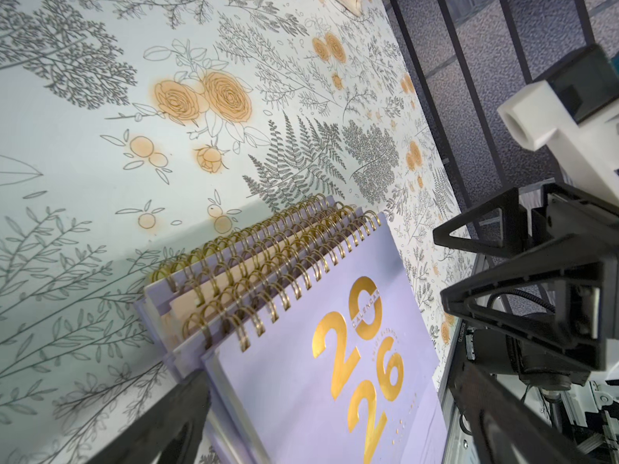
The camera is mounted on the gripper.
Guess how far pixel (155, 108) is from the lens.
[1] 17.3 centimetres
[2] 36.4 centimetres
[1] 17.3 centimetres
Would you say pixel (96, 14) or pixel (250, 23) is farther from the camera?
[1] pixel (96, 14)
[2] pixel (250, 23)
[2] pixel (250, 23)
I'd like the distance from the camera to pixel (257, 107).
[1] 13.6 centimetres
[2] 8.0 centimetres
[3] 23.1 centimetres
[3] 23.1 centimetres
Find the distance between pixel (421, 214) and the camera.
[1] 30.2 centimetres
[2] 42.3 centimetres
[2] 42.3 centimetres
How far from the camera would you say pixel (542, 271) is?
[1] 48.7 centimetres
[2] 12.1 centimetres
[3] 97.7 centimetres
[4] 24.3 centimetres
[2] 12.1 centimetres
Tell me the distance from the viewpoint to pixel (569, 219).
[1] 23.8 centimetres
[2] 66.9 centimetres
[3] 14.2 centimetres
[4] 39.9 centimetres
[3] 14.2 centimetres
